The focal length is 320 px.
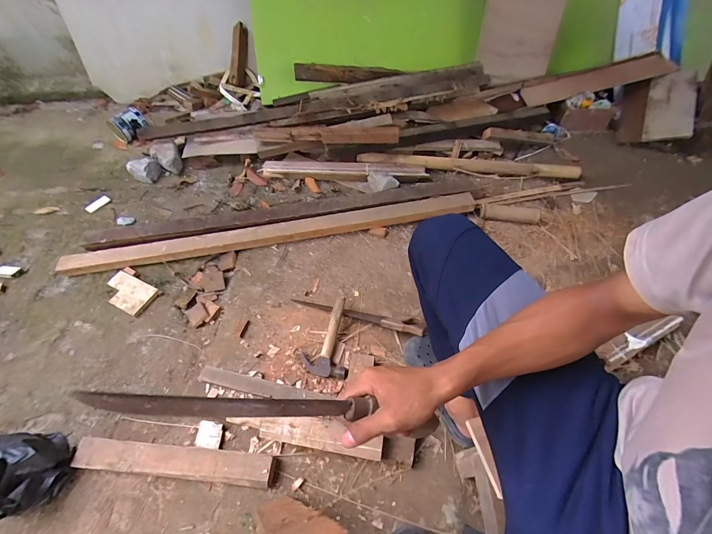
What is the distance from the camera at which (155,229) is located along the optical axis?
3.489ft

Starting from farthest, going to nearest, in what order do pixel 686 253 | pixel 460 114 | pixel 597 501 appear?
pixel 460 114 > pixel 597 501 > pixel 686 253

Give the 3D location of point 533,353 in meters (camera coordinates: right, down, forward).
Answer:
(0.211, 0.103, 0.377)

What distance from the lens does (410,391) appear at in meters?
0.335

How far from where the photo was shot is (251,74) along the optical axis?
4.747 ft

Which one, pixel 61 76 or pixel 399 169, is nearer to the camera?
pixel 399 169

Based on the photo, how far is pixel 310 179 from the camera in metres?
1.213

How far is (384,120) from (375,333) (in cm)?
83.9

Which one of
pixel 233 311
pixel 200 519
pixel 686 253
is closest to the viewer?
pixel 686 253

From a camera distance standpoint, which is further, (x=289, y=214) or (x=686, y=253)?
(x=289, y=214)

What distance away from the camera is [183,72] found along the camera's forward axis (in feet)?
4.959

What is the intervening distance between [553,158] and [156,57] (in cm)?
184.6

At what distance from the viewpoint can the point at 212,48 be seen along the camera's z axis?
4.639 feet

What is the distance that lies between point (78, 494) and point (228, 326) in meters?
0.464

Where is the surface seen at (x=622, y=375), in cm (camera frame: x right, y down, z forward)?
(71.0, 28.9, 84.6)

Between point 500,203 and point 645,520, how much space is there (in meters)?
1.057

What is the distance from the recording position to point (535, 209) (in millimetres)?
1184

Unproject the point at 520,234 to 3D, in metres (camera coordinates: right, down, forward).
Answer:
(0.569, -0.114, 1.098)

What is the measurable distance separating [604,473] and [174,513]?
31.33 inches

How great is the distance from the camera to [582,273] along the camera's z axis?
1019 mm

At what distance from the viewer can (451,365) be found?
1.180 ft

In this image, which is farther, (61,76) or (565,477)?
(61,76)

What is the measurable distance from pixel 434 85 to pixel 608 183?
0.822 meters
